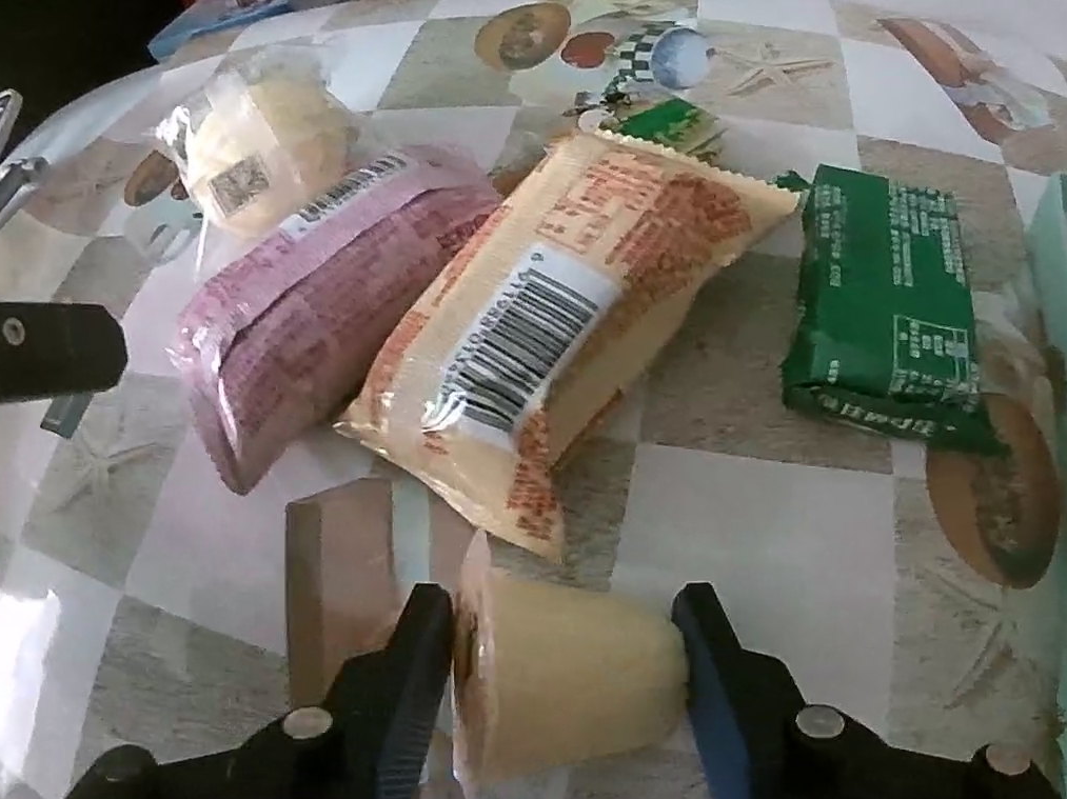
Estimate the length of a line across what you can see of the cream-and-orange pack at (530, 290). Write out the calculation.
Actual size ≈ 4.6 cm
Endpoints: (465, 246), (644, 367)
Size in the image = √((644 − 465)² + (367 − 246)²) = 216 px
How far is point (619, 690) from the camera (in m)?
0.101
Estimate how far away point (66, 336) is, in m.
0.098
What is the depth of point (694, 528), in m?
0.135
